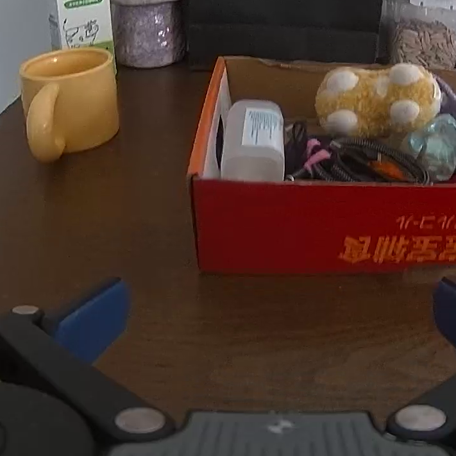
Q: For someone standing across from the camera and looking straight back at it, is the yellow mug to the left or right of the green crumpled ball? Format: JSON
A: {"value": "right"}
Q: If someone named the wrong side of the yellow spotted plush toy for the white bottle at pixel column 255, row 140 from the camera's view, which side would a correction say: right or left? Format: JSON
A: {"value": "left"}
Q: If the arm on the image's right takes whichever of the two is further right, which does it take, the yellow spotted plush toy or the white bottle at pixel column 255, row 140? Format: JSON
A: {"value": "the yellow spotted plush toy"}
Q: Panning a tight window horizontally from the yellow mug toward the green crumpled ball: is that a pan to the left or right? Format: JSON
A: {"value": "right"}
